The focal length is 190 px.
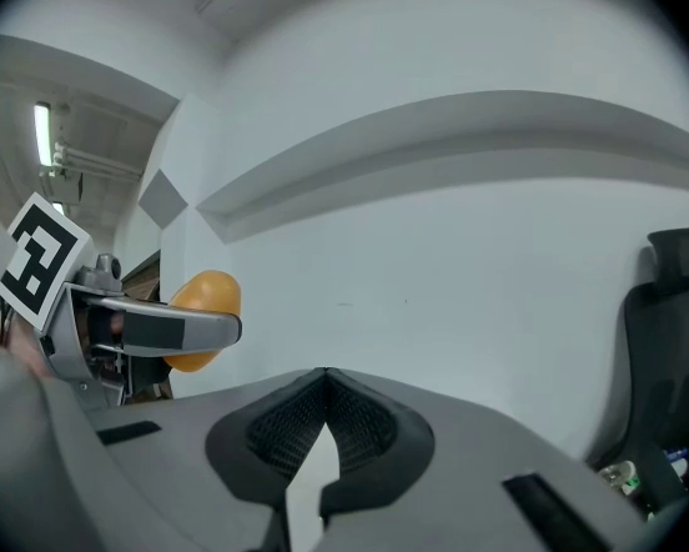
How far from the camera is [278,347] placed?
61.7cm

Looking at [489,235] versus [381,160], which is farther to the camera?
[381,160]

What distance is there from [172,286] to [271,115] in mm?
773

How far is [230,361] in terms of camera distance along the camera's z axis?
72.2 cm

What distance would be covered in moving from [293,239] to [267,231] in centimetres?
13.2

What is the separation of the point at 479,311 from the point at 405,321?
0.597 feet

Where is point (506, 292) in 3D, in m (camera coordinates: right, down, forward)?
(0.377, 0.040, 0.368)

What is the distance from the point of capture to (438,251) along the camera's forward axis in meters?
0.433

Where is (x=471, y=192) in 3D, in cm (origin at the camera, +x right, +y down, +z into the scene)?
(31.5, -20.3, 39.9)

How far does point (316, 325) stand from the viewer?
560mm

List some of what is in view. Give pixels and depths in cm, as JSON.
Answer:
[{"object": "held food", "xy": [204, 294], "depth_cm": 12.1}]

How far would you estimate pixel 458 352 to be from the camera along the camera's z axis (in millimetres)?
406

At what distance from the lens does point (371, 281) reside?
0.497 m

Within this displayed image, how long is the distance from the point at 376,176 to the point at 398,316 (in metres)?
0.386

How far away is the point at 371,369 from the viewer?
488 millimetres

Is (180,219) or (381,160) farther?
(180,219)

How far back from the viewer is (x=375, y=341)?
0.488 m

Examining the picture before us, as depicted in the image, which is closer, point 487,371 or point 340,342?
point 487,371
